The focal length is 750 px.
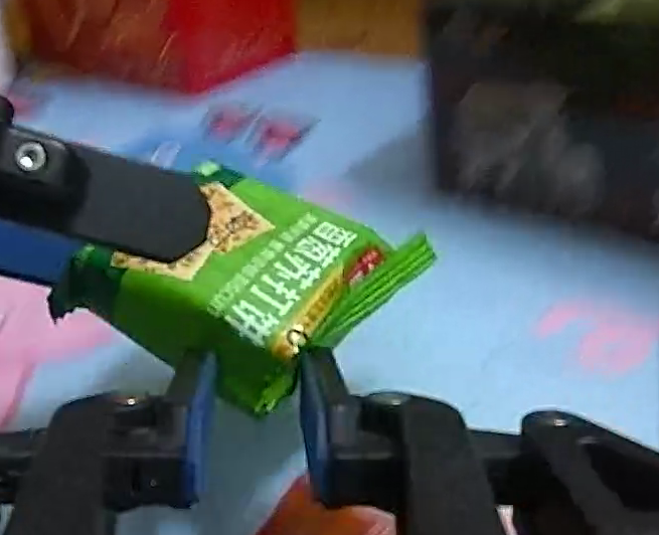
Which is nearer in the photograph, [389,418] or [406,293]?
[389,418]

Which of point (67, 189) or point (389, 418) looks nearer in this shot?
point (389, 418)

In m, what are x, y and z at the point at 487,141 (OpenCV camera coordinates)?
(0.060, -0.047, 0.277)

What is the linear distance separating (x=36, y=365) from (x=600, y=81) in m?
0.212

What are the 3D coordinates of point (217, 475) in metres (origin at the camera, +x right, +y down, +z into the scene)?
(-0.029, 0.055, 0.191)

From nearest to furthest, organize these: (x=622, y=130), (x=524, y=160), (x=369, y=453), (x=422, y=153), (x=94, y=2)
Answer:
(x=369, y=453) < (x=622, y=130) < (x=524, y=160) < (x=422, y=153) < (x=94, y=2)

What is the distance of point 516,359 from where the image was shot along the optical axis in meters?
0.216

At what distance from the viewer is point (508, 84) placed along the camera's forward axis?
25.9 centimetres

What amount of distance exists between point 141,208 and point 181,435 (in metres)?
0.060

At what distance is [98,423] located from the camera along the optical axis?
0.293ft

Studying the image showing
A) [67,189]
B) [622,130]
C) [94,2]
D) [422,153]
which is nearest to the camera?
[67,189]

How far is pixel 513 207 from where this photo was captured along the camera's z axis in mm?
283

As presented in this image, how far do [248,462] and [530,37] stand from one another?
0.166 metres

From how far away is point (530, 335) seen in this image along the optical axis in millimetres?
224

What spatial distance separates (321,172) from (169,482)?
0.255m

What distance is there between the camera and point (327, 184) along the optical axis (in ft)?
1.063

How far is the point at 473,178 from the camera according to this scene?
0.950 feet

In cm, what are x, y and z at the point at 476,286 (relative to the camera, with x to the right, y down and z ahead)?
(4.9, 0.7, 24.9)

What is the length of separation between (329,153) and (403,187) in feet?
0.175

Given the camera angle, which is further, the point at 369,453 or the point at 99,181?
the point at 99,181

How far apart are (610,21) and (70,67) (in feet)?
1.363

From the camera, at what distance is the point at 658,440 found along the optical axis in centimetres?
18.1

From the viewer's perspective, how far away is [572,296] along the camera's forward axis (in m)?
0.237
